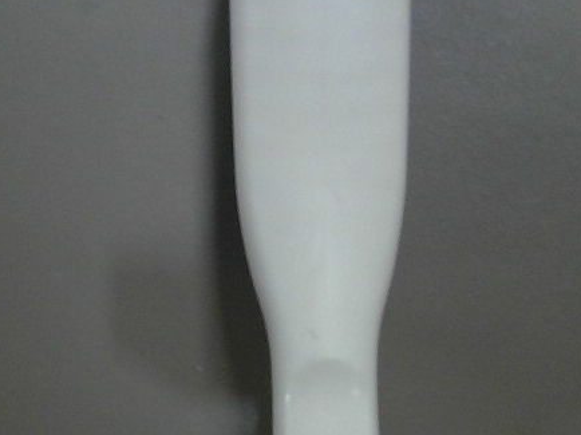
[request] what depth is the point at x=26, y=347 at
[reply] Estimated at 21.1 cm.
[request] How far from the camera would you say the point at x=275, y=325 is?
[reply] Its depth is about 14.6 cm.
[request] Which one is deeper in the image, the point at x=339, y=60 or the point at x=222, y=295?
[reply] The point at x=222, y=295.
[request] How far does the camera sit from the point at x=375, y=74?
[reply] Depth: 14.8 cm.
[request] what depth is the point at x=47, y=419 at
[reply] 21.2 cm, roughly.
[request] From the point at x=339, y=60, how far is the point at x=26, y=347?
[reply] My estimate is 14.7 cm.
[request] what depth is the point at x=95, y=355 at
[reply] Roughly 21.1 cm from the viewpoint.
